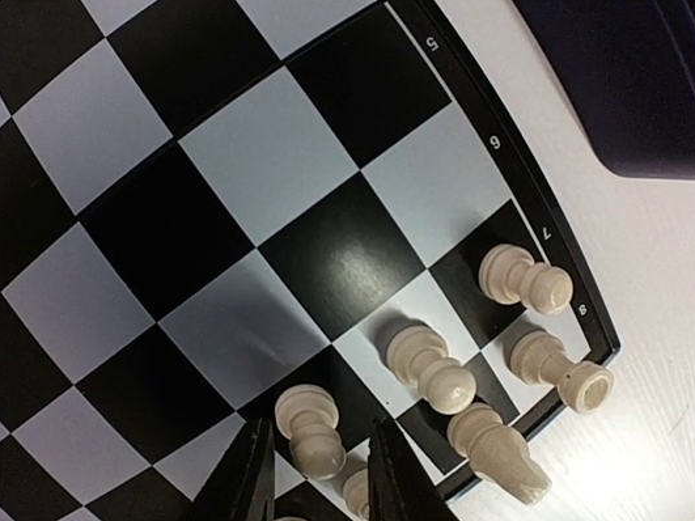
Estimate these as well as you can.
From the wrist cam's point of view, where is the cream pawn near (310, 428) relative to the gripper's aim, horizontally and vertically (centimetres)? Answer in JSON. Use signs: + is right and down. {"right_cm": -0.2, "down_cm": -0.1}
